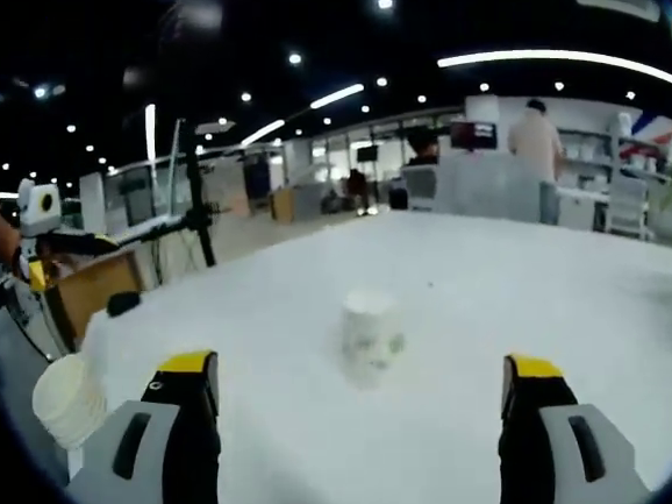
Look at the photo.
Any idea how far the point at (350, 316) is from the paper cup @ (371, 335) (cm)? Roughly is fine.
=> approximately 2 cm
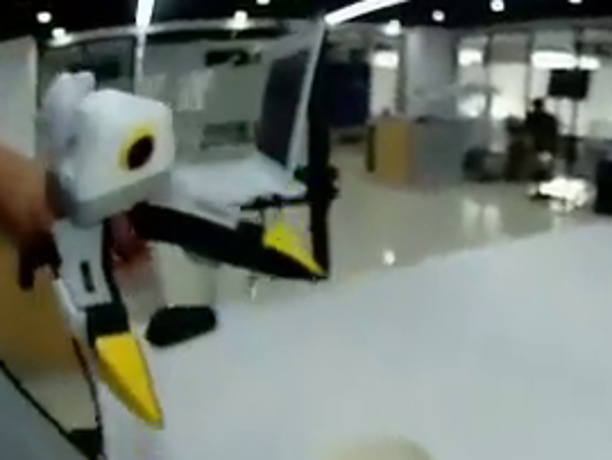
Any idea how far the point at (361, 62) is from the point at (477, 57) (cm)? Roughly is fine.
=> approximately 155 cm
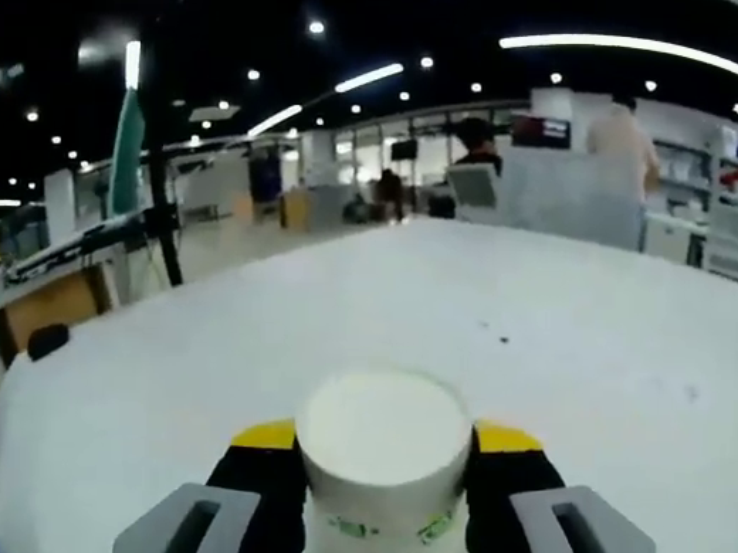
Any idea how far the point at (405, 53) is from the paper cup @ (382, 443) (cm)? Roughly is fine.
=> approximately 464 cm
